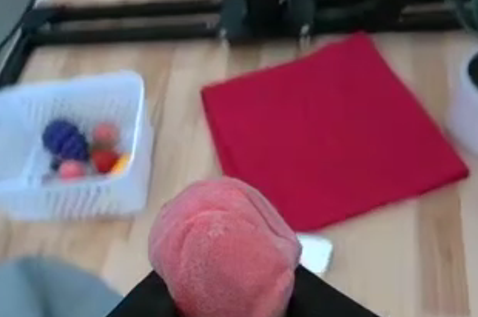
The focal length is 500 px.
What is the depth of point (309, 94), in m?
0.593
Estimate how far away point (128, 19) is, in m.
0.761
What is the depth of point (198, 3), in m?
0.723
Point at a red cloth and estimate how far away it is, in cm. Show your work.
Pixel: (329, 137)
Edge pixels: (223, 172), (418, 104)
Apparent size = √((418 − 223)² + (172 − 104)²) = 207 px
Physical size ≈ 22.9 cm
Depth = focal length × physical size ÷ apparent size = 500 × 22.9 ÷ 207 = 55.3 cm
